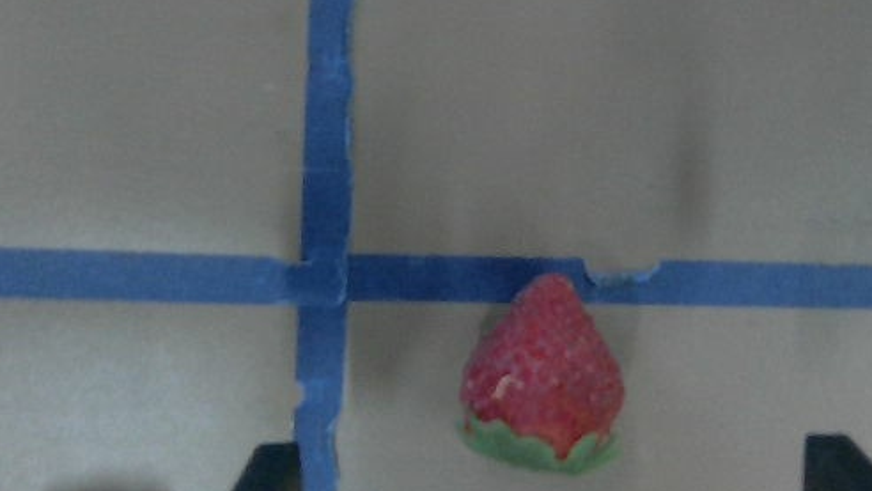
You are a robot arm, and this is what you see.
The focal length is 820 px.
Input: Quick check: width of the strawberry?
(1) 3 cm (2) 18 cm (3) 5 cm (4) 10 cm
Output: 1
